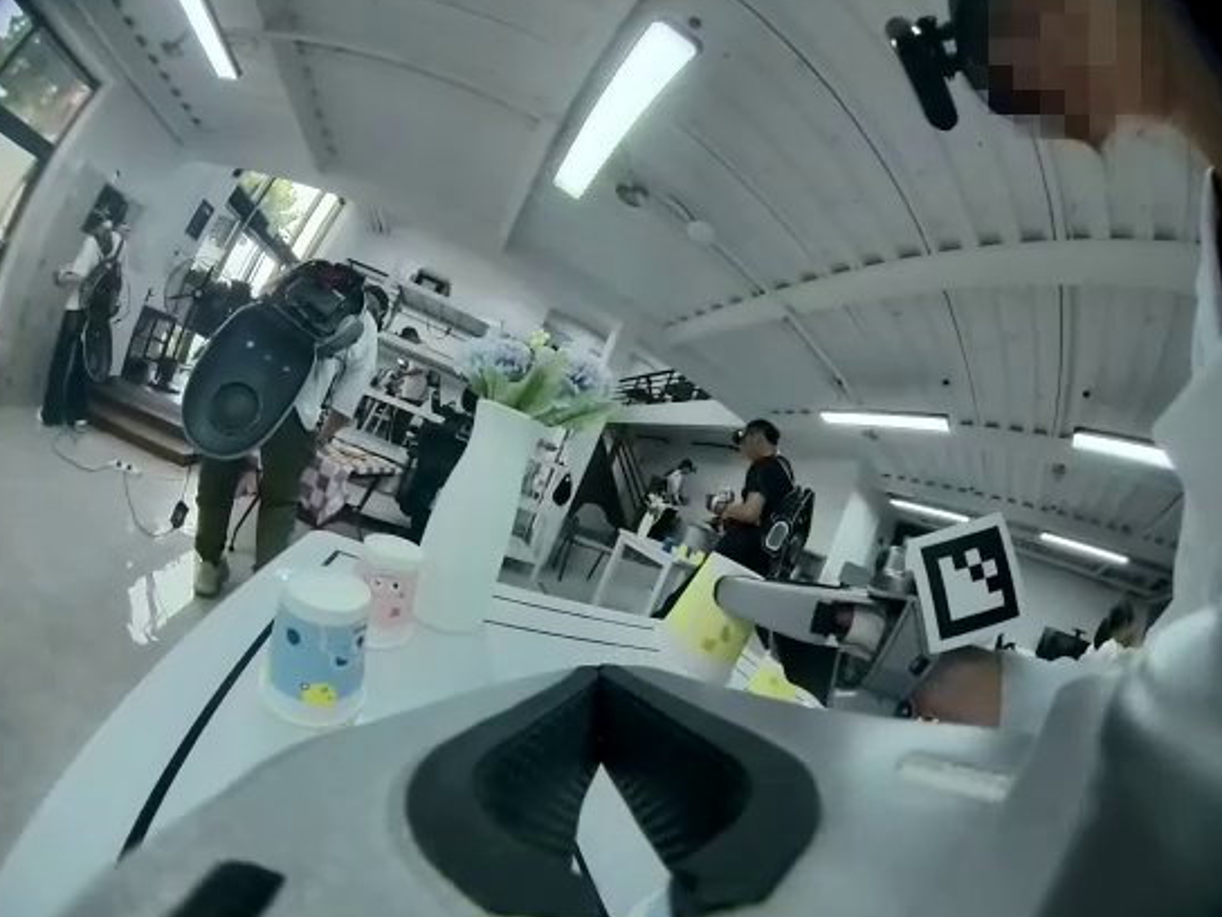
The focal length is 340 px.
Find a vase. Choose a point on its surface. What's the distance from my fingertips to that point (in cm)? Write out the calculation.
Where the fingertips would meet: pixel (614, 658), depth ≈ 11.0 cm
Vase: pixel (472, 520), depth ≈ 32.4 cm
Ahead = object depth - fingertip depth = 32.4 - 11.0 = 21.4 cm
Right of the fingertips ≈ -12.5 cm
Down from the fingertips ≈ -3.6 cm
Straight-line distance = sqrt(ahead^2 + right^2 + down^2) = sqrt(21.4^2 + (-12.5)^2 + (-3.6)^2) = 25.0 cm
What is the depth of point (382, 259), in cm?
569.1
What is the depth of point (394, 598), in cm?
25.9
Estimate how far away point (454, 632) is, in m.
0.335
